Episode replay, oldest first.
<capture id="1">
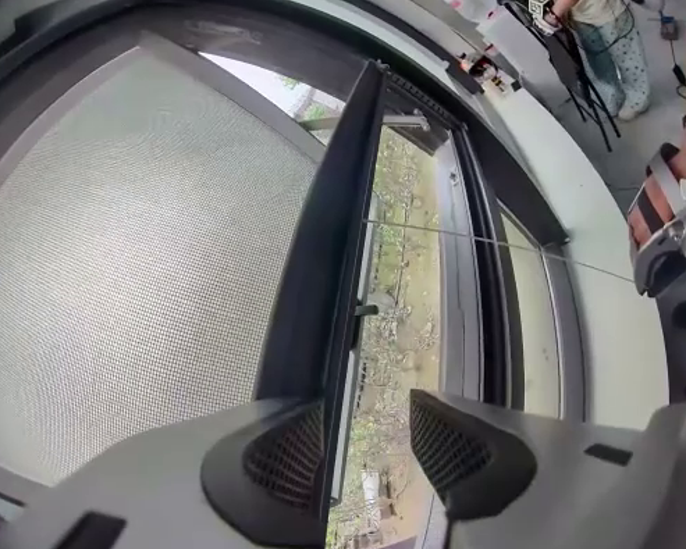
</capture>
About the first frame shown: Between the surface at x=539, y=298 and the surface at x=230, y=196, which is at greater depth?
the surface at x=539, y=298

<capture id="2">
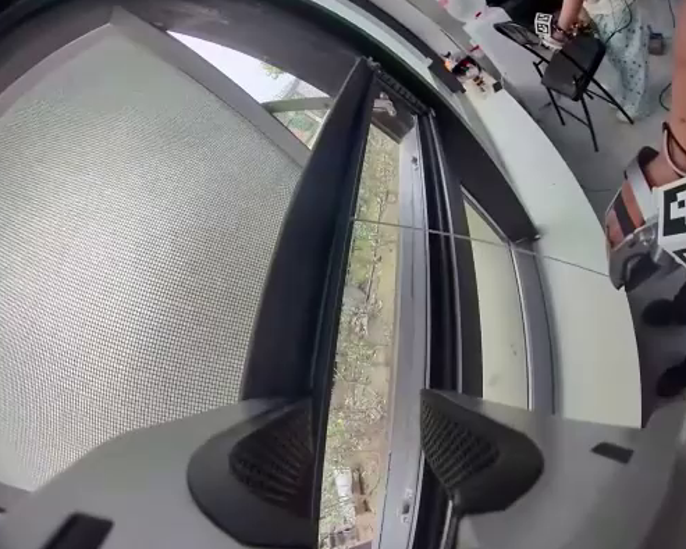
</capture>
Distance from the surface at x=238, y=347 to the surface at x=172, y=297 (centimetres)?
approx. 13.7 centimetres

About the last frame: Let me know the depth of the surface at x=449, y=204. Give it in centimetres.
approx. 25.2 centimetres

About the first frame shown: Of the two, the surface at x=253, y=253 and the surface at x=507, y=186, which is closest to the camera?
the surface at x=253, y=253

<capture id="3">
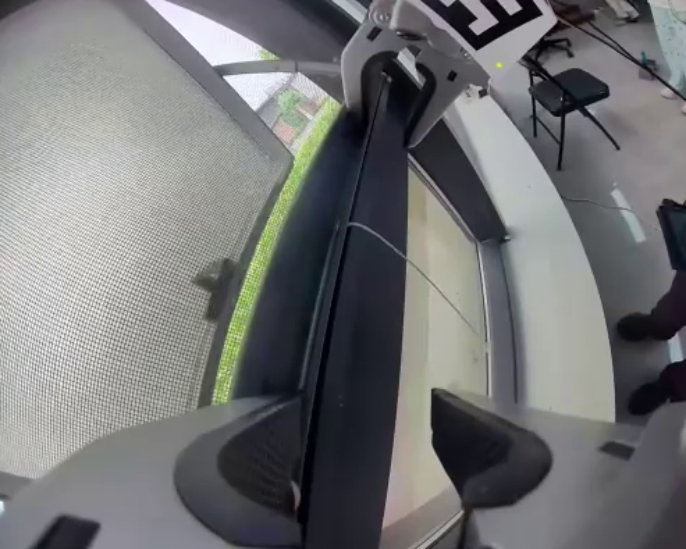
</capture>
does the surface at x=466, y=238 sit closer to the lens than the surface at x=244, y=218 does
no

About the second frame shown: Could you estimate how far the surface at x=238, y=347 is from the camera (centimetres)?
approx. 34.7 centimetres

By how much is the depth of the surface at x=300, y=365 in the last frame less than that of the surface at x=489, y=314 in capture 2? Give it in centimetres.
54.9 centimetres

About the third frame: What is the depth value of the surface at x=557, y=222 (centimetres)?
approx. 53.4 centimetres

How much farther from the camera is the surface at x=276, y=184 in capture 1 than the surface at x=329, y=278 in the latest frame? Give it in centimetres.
33.3 centimetres

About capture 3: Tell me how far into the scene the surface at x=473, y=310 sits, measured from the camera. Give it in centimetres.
approx. 64.7 centimetres

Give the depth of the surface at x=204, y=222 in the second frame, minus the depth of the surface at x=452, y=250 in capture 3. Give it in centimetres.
-30.6 centimetres

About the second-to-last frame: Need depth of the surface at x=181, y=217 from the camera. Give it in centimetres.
approx. 31.6 centimetres

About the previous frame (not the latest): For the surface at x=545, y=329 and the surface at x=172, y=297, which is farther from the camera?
the surface at x=545, y=329

